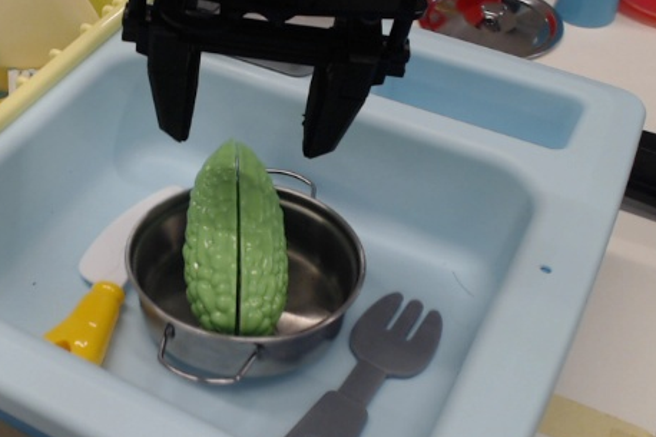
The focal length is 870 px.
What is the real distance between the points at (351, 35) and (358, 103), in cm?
2.6
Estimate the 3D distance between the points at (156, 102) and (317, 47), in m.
0.061
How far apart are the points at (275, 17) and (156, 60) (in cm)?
4.4
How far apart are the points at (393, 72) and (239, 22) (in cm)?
5.7
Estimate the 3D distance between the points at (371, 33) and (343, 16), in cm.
1.5
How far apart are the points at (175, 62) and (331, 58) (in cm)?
5.5
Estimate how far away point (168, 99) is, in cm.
31.4
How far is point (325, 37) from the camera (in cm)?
30.5
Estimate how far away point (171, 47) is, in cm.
29.6
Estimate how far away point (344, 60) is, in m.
0.297
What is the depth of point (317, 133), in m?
0.323
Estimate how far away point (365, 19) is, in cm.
28.9
